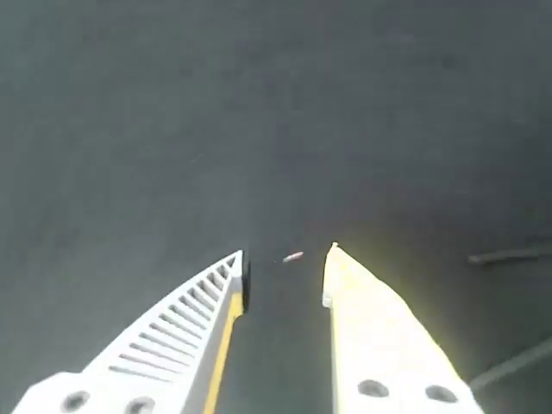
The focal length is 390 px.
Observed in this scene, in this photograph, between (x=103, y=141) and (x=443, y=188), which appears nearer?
(x=443, y=188)

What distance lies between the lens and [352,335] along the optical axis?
0.089 metres

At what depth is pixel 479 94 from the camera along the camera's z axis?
0.204m

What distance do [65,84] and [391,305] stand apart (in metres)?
0.223

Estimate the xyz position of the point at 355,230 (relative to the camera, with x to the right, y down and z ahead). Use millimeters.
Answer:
(46, 15, 203)

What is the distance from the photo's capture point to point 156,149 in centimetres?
22.1

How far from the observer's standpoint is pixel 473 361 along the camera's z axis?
0.624 feet

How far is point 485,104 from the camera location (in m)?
0.203

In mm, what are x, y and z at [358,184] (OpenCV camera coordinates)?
(48, -9, 206)

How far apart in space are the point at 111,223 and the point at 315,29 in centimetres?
15.7

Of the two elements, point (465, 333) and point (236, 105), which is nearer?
point (465, 333)

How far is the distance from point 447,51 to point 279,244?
135 millimetres

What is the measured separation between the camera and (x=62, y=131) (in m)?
0.230

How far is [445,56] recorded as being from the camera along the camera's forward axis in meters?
0.208

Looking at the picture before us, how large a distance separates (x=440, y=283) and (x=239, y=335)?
0.105m

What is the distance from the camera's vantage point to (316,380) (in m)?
0.197

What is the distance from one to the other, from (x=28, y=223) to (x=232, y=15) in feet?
0.548

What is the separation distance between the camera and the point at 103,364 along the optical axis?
81 millimetres

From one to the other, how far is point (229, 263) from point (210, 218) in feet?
0.301

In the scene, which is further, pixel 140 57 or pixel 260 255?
pixel 140 57

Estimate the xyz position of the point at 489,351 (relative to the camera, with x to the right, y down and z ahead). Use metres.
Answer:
(0.107, 0.072, 0.190)
